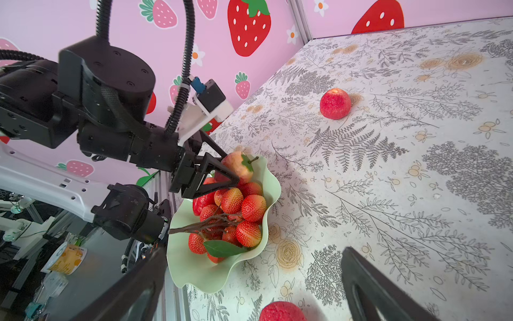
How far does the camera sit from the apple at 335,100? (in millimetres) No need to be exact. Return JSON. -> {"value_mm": 340}
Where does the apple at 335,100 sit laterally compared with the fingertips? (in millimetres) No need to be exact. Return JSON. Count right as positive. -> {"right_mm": 160}
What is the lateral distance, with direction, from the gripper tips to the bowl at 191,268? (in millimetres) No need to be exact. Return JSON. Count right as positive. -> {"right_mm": -94}
